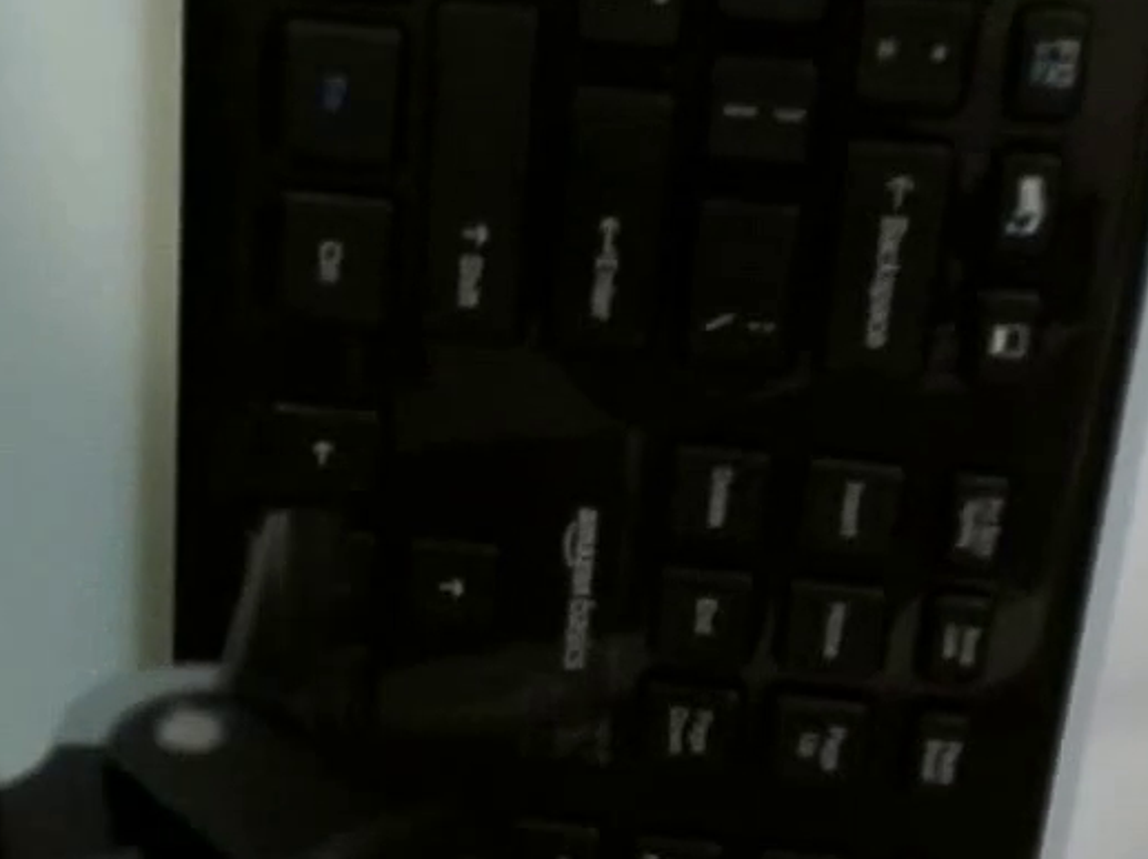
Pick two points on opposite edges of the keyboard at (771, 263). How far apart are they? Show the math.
Real size ≈ 13.4 cm
Edges: (182, 255), (1145, 269)
Apparent size = √((1145 − 182)² + (269 − 255)²) = 963 px
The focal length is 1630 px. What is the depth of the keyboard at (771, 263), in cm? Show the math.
Distance = focal length × real size ÷ apparent size = 1630 × 13.4 ÷ 963 = 22.7 cm
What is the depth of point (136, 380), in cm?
25.8
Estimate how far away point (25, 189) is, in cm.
24.9
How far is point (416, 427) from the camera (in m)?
0.238
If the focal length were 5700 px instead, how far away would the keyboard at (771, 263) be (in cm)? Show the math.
Distance = focal length × real size ÷ apparent size = 5700 × 13.4 ÷ 963 = 79.3 cm
